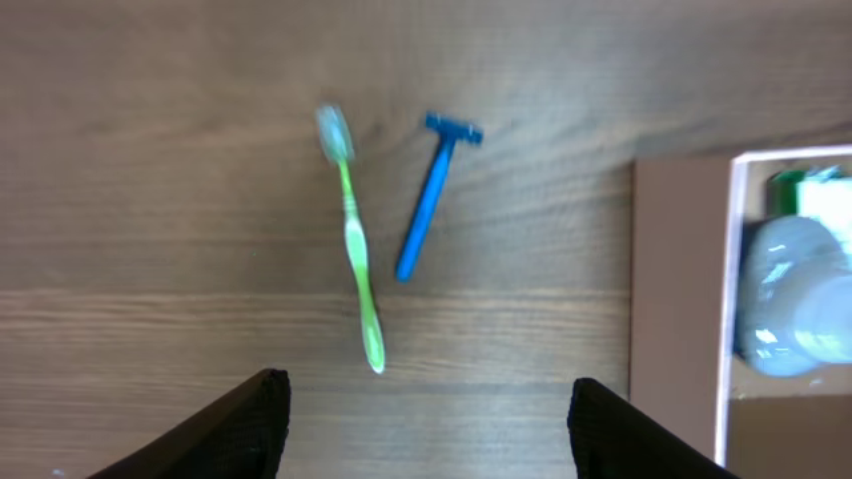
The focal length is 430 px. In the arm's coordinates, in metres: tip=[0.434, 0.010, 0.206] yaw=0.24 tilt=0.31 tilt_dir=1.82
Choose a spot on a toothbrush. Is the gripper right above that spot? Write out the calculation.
Toothbrush: pixel (336, 139)
Going straight down, the gripper lands at: (426, 245)
Error right in the picture ≈ -0.058 m
Error up in the picture ≈ 0.072 m
Picture right, in the arm's axes = (cos(yaw), sin(yaw)) = (cos(0.24), sin(0.24)) = (0.971, 0.238)
Picture up, in the arm's axes = (-sin(yaw), cos(yaw)) = (-0.238, 0.971)
Move = error right × picture right + error up × picture up = -0.058 × (0.971, 0.238) + 0.072 × (-0.238, 0.971) = (-0.073, 0.056) m
Target = tip + move = (0.434, 0.010) + (-0.073, 0.056) = (0.361, 0.066) m
Distance to move = √((-0.073)² + 0.056²) = 0.092 m
Lined up (within 0.02 m)? 0.092 ≥ 0.02, so no
